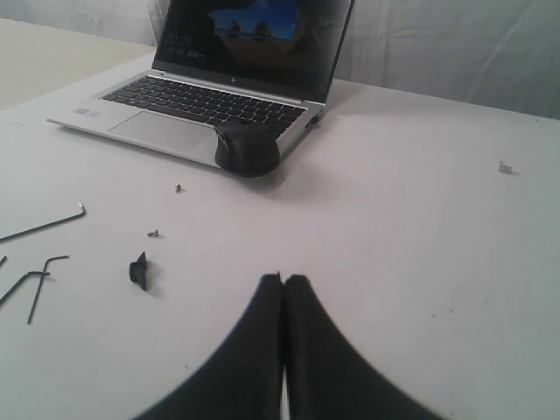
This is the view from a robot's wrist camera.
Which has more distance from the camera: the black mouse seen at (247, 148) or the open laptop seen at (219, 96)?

open laptop

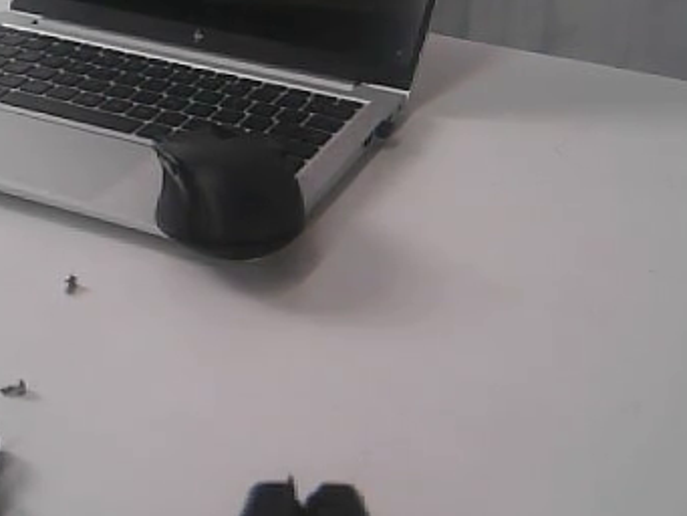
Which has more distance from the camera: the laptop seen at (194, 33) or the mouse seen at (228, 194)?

laptop

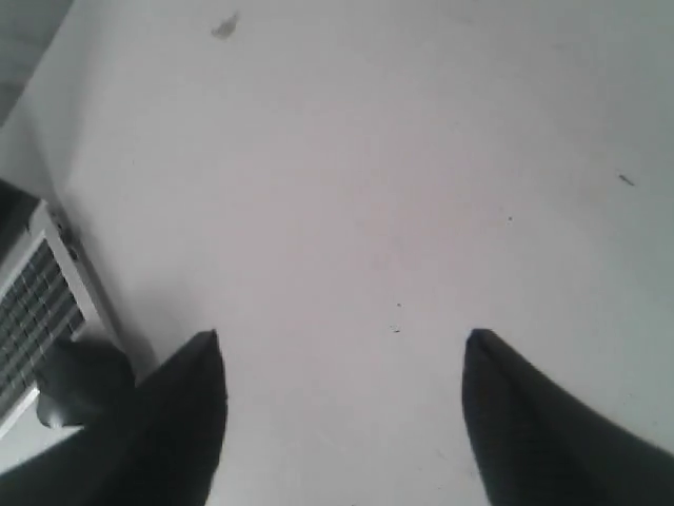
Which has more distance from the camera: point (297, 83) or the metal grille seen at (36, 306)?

metal grille seen at (36, 306)

